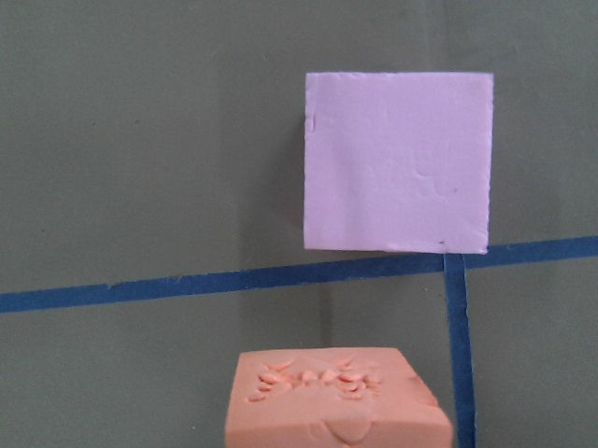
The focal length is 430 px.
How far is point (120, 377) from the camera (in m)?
0.215
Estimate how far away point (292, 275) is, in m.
0.208
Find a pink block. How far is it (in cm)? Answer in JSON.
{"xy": [399, 142], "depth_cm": 14.4}
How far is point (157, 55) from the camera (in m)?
0.202
